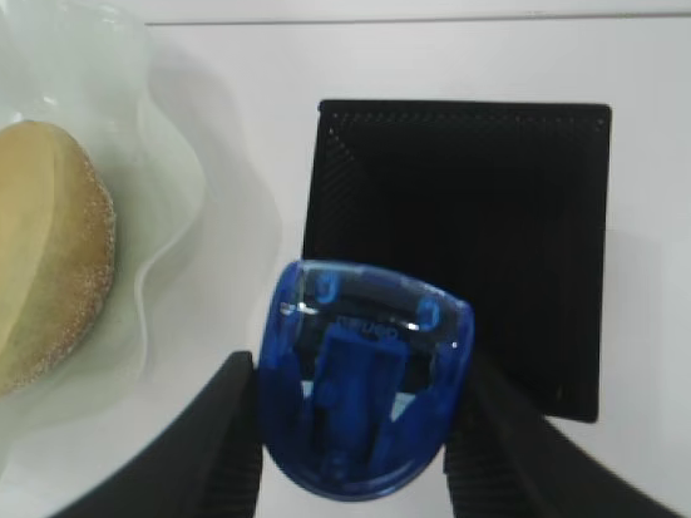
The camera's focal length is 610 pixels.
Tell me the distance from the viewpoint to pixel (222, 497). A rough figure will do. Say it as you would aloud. Eighty-two millimetres.
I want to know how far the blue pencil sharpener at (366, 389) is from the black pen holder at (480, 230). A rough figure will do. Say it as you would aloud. One hundred fifty-one millimetres.
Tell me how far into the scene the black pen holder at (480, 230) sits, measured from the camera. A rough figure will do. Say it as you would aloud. Two hundred forty-four millimetres.
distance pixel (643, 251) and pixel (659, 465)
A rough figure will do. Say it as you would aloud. Seventy-seven millimetres.
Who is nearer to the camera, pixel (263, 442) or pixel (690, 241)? Pixel (263, 442).
